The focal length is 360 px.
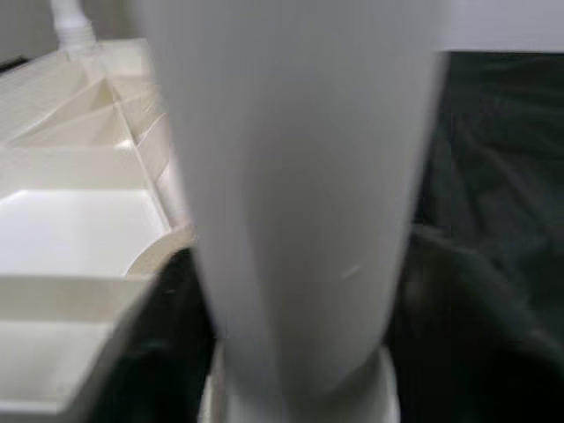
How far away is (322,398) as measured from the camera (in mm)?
65

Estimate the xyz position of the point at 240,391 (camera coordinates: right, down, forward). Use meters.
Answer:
(-0.008, 0.037, 0.071)

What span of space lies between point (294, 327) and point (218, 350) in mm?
20

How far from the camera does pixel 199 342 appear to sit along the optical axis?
0.203 ft

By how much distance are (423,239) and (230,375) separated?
0.149ft

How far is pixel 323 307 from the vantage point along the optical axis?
0.180 feet

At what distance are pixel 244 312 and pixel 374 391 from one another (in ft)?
0.10

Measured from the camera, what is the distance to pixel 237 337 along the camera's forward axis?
0.06 meters

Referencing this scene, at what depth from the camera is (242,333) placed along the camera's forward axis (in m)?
0.06

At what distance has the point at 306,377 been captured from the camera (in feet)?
0.21

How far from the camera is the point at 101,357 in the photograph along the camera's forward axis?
6.1cm

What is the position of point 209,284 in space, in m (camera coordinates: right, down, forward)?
(-0.013, 0.013, 0.062)

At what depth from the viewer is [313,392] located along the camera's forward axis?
0.07m

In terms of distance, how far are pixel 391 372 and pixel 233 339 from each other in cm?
3.1

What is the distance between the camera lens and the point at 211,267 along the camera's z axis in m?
0.06

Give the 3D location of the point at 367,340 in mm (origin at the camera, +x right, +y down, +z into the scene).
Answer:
(15, 23, 62)
